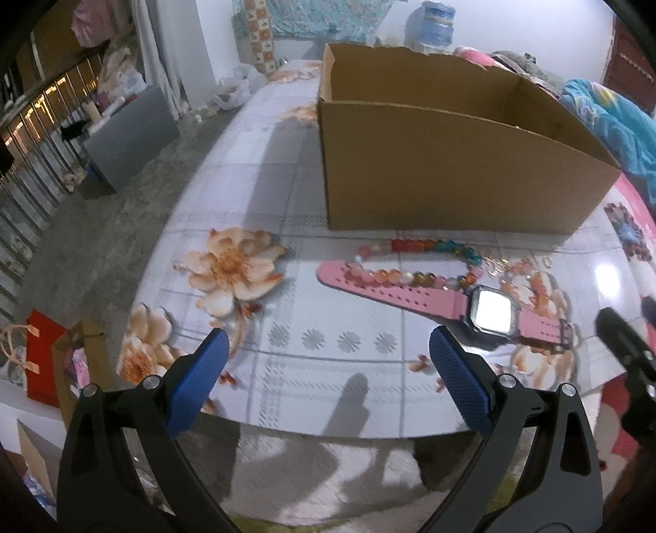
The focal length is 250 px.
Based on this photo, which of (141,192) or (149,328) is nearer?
(149,328)

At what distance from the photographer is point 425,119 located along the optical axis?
0.382 ft

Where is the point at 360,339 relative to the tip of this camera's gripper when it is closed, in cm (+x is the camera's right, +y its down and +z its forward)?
(2.0, 1.8, 3.2)

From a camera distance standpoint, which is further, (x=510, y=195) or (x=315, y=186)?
(x=315, y=186)

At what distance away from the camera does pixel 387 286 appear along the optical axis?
7.04 inches

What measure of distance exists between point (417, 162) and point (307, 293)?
0.386 ft

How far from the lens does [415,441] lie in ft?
0.409

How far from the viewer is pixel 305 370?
5.99 inches

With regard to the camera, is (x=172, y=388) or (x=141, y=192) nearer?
(x=172, y=388)

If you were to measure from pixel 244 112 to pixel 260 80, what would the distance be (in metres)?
1.534

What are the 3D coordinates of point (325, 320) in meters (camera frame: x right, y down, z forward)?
(-0.003, 0.041, 0.170)

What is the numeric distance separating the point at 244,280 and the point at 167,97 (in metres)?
1.812

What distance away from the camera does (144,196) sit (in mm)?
967

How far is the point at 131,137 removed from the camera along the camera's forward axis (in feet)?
3.054

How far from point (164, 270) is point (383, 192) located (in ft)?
0.645

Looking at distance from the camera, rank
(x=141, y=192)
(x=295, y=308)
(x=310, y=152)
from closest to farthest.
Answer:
(x=295, y=308) < (x=310, y=152) < (x=141, y=192)

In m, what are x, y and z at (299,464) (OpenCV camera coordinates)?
(-0.019, 0.128, 0.118)

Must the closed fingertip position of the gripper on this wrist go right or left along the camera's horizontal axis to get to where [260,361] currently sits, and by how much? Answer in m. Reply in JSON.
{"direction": "left", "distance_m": 0.047}

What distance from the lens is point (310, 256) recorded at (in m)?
0.198

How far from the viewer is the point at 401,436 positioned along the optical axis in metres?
0.126

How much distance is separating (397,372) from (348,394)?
0.035 metres

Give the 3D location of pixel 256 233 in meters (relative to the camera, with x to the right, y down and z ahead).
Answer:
(-0.064, -0.024, 0.211)

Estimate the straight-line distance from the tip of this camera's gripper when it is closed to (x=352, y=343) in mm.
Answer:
40

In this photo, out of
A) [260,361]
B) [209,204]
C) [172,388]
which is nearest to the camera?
[172,388]

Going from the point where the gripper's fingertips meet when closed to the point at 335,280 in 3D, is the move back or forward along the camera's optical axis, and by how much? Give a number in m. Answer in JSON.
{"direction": "forward", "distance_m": 0.053}

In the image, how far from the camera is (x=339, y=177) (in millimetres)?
159

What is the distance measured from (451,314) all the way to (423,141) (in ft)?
0.387
